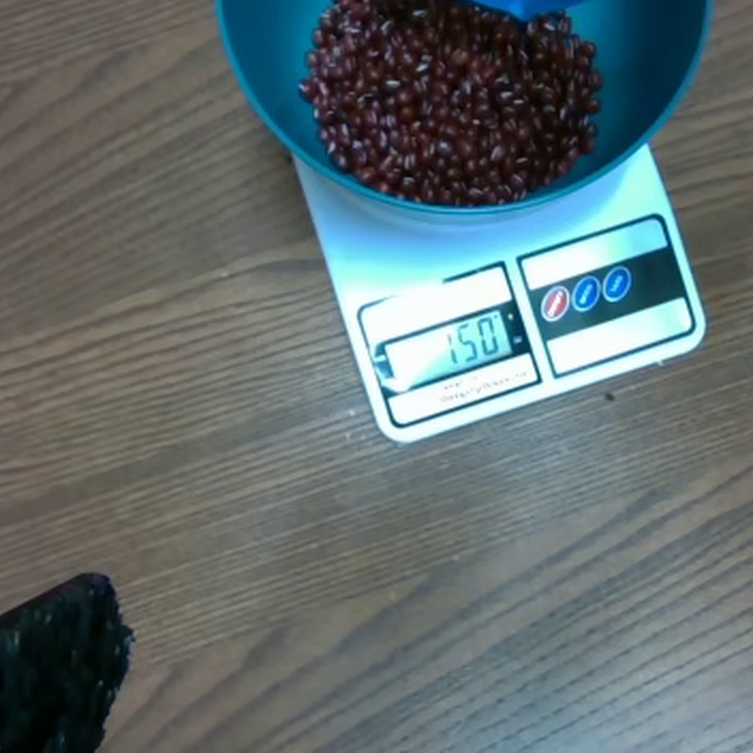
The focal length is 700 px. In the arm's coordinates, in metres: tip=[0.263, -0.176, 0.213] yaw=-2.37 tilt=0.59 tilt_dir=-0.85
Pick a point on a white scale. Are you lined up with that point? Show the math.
White scale: pixel (508, 306)
Where the gripper would land: (446, 510)
Offset right in the picture ≈ 0.026 m
Offset up in the picture ≈ 0.089 m
Picture right, in the arm's axes = (cos(yaw), sin(yaw)) = (cos(-2.37), sin(-2.37)) = (-0.717, -0.697)
Picture up, in the arm's axes = (-sin(yaw), cos(yaw)) = (0.697, -0.717)
Move = offset right × picture right + offset up × picture up = 0.026 × (-0.717, -0.697) + 0.089 × (0.697, -0.717) = (0.043, -0.082) m
New position = tip + move = (0.263, -0.176) + (0.043, -0.082) = (0.306, -0.258) m
Length of the move = √(0.043² + (-0.082)²) = 0.093 m
Lined up (within 0.02 m)? 0.093 ≥ 0.02, so no
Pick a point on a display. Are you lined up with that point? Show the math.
Display: pixel (465, 345)
Where the gripper would land: (446, 510)
Offset right in the picture ≈ 0.008 m
Offset up in the picture ≈ 0.072 m
Picture right, in the arm's axes = (cos(yaw), sin(yaw)) = (cos(-2.37), sin(-2.37)) = (-0.717, -0.697)
Picture up, in the arm's axes = (-sin(yaw), cos(yaw)) = (0.697, -0.717)
Move = offset right × picture right + offset up × picture up = 0.008 × (-0.717, -0.697) + 0.072 × (0.697, -0.717) = (0.044, -0.057) m
New position = tip + move = (0.263, -0.176) + (0.044, -0.057) = (0.307, -0.233) m
Length of the move = √(0.044² + (-0.057)²) = 0.072 m
Lined up (within 0.02 m)? 0.072 ≥ 0.02, so no
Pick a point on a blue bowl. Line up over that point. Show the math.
Blue bowl: pixel (644, 18)
Where the gripper would land: (446, 510)
Offset right in the picture ≈ 0.076 m
Offset up in the picture ≈ 0.196 m
Picture right, in the arm's axes = (cos(yaw), sin(yaw)) = (cos(-2.37), sin(-2.37)) = (-0.717, -0.697)
Picture up, in the arm's axes = (-sin(yaw), cos(yaw)) = (0.697, -0.717)
Move = offset right × picture right + offset up × picture up = 0.076 × (-0.717, -0.697) + 0.196 × (0.697, -0.717) = (0.082, -0.194) m
New position = tip + move = (0.263, -0.176) + (0.082, -0.194) = (0.345, -0.370) m
Length of the move = √(0.082² + (-0.194)²) = 0.211 m
Lined up before moving (within 0.02 m)? 0.211 ≥ 0.02, so no
